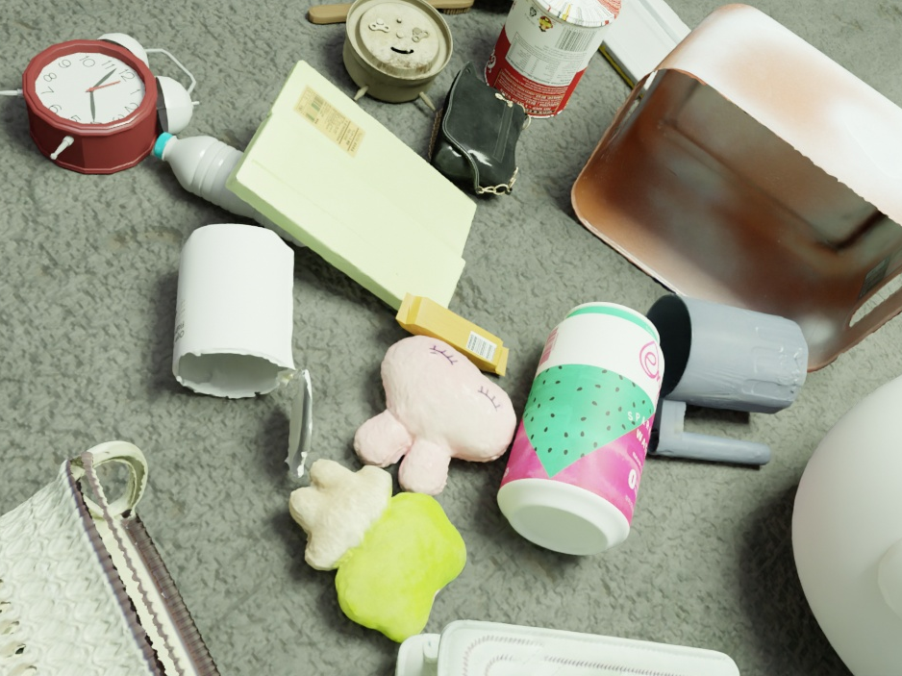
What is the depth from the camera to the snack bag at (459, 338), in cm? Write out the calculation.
Edges: (400, 306), (507, 362)
Real span parallel to the image plane ~ 8.9 cm
Span in pixels = sqrt((507 - 400)**2 + (362 - 306)**2) = 121 px
Focal length ~ 880 px
Depth = focal length * real span / span in pixels = 880 * 8.9 / 121 = 64.7 cm
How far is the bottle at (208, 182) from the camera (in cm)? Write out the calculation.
Edges: (157, 137), (299, 244)
Real span parallel to the image plane ~ 13.2 cm
Span in pixels = sqrt((299 - 157)**2 + (244 - 137)**2) = 178 px
Depth = focal length * real span / span in pixels = 880 * 13.2 / 178 = 65.3 cm
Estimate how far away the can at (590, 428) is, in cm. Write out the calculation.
Edges: (614, 303), (552, 551)
Real span parallel to the image plane ~ 17.9 cm
Span in pixels = sqrt((614 - 552)**2 + (551 - 303)**2) = 256 px
Depth = focal length * real span / span in pixels = 880 * 17.9 / 256 = 61.5 cm
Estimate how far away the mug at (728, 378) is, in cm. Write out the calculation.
Edges: (726, 304), (726, 463)
Real span parallel to the image plane ~ 12.3 cm
Span in pixels = 463 - 304 = 159 px
Depth = focal length * real span / span in pixels = 880 * 12.3 / 159 = 68.1 cm
